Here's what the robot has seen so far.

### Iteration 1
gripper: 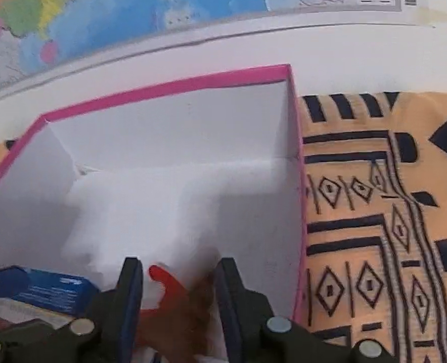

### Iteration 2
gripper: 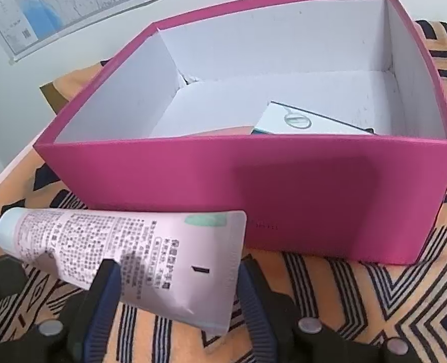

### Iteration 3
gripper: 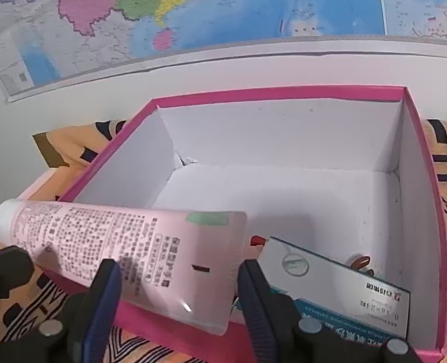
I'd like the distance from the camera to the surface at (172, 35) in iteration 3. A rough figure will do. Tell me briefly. Its depth is about 37 cm.
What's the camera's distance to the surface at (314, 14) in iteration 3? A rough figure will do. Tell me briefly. Somewhere near 29 cm.
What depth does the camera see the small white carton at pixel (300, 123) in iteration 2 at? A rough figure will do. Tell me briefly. 20 cm.
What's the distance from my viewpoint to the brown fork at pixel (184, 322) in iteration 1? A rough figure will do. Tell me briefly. Looks like 22 cm.
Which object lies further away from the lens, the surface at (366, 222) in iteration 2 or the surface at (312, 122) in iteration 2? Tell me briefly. My answer is the surface at (312, 122) in iteration 2.
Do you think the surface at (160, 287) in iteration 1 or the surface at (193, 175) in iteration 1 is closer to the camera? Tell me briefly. The surface at (160, 287) in iteration 1.
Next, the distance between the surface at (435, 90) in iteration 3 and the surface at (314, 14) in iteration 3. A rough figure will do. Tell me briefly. Looks like 16 cm.
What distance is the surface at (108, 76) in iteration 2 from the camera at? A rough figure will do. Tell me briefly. About 30 cm.
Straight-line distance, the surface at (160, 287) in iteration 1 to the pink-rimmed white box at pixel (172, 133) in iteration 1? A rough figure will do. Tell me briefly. About 16 cm apart.
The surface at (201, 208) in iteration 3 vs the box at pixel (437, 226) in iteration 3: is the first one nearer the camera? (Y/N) N
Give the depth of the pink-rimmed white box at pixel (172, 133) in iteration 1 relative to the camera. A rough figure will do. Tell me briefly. Somewhere near 32 cm.
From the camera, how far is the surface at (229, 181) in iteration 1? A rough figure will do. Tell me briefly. Its depth is about 32 cm.
